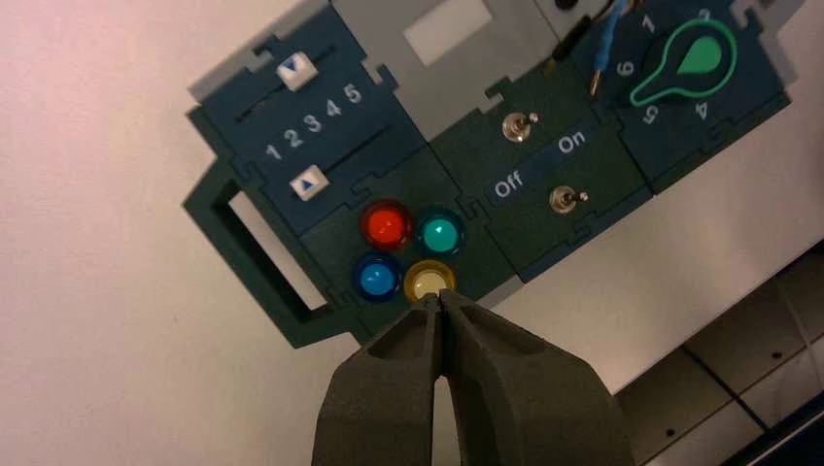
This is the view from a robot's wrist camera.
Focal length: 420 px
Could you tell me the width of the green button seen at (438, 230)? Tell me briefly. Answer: Close to 2.1 centimeters.
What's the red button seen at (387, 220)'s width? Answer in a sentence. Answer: My estimate is 3.1 centimeters.
